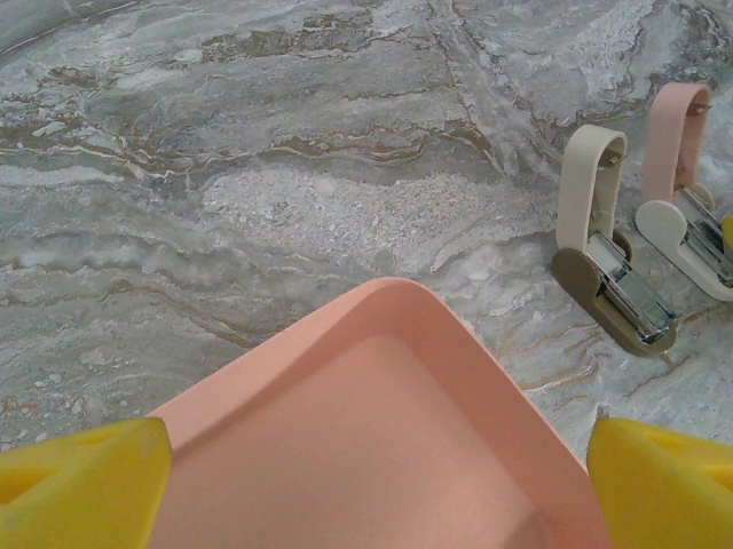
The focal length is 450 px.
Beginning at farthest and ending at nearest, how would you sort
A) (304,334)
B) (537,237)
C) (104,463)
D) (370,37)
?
(370,37), (537,237), (304,334), (104,463)

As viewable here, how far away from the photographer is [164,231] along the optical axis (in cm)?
22.4

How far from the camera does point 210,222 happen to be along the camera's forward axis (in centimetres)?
22.9

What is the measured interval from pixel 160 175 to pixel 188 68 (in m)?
0.086

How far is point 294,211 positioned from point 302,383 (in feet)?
0.302

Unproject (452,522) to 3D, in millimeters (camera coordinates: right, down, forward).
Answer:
(31, 96, 172)

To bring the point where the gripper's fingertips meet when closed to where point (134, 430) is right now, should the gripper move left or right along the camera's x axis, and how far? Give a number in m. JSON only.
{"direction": "left", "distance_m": 0.045}

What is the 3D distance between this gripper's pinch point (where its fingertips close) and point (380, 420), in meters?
0.098

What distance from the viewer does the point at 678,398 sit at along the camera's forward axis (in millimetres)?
204

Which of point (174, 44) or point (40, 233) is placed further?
point (174, 44)

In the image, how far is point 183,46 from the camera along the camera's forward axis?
0.289m

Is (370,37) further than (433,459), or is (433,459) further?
(370,37)

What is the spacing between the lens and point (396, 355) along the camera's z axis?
20.1cm

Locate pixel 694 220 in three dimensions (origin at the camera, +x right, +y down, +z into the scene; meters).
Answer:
(0.167, -0.028, 0.230)

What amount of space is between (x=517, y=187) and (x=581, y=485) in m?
0.162

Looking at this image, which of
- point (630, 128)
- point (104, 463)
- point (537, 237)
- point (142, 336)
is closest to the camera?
point (104, 463)

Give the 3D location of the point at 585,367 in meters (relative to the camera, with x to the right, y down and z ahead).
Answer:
(0.100, 0.043, 0.208)

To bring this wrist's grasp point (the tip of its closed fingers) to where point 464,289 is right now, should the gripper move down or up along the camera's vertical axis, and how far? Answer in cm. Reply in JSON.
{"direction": "up", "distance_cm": 2.8}

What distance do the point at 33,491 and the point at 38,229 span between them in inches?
8.00

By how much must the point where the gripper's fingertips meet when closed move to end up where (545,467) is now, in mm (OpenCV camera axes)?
(61, 34, 68)

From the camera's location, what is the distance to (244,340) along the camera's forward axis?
0.662ft

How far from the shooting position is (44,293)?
20.5 centimetres

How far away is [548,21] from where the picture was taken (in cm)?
33.2

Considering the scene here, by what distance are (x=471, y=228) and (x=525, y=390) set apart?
0.287ft

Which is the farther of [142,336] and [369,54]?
[369,54]

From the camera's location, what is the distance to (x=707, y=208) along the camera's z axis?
0.766 ft

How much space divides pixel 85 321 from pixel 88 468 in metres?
0.156
